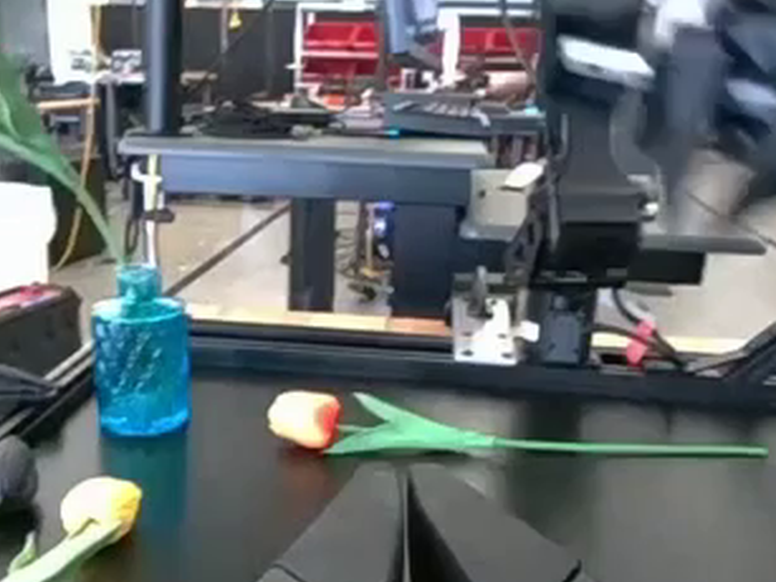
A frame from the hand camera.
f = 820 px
[request] Before I do anything, I need to know how wide the blue vase is. Answer in cm.
[reply] The blue vase: about 6cm.
[request] How far does the blue vase extend at its longest (cm)?
[reply] I make the blue vase about 11cm.
